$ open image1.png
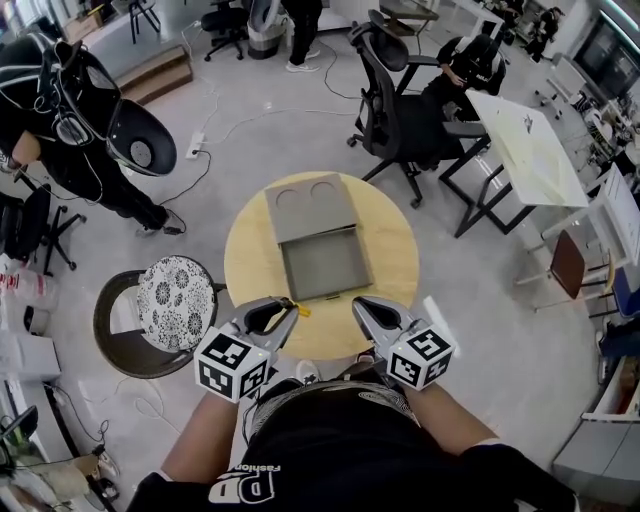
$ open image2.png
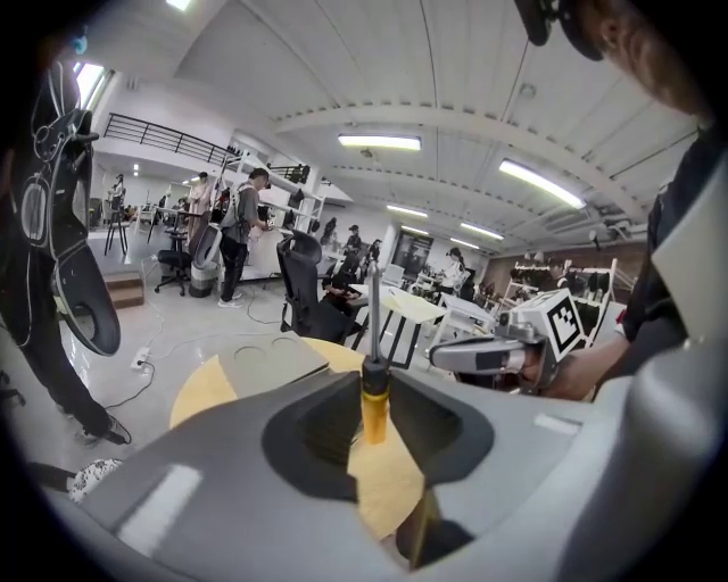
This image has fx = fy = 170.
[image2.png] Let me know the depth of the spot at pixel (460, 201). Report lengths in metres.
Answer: 3.60 m
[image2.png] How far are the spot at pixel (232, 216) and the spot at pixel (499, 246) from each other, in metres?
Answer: 6.91 m
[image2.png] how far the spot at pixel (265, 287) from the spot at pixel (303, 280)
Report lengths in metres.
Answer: 2.27 m
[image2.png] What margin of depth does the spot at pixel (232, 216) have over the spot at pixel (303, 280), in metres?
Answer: 0.56 m
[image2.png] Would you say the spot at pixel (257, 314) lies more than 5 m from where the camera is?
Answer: no
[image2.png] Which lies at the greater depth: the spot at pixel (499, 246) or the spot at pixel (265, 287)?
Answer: the spot at pixel (499, 246)
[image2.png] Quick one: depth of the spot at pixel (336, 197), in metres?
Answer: 4.92 m
